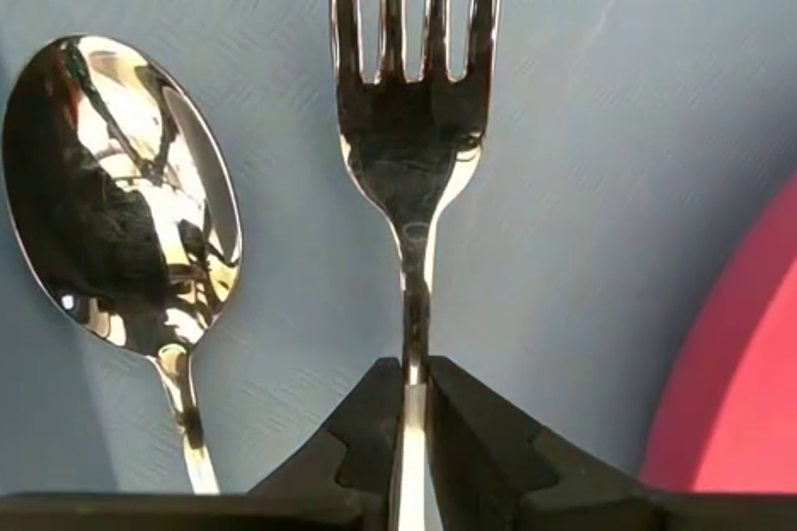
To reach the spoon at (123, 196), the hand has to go left.
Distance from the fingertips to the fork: 48 mm.
